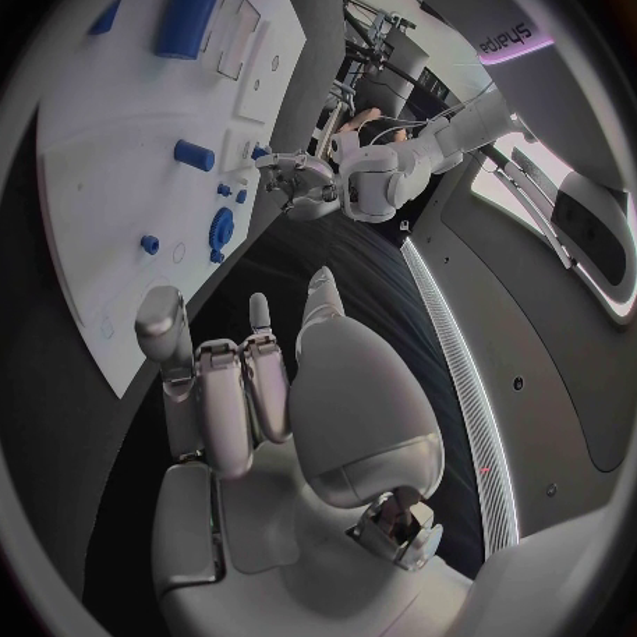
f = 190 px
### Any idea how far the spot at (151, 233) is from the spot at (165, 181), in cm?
3.9

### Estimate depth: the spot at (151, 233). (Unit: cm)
12.3

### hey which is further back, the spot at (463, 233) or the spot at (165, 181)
spot at (463, 233)

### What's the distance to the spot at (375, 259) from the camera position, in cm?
189.9

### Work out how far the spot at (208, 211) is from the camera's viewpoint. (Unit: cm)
22.4

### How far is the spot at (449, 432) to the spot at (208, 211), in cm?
129.7

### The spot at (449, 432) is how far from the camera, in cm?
86.3

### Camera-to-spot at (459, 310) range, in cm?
147.9

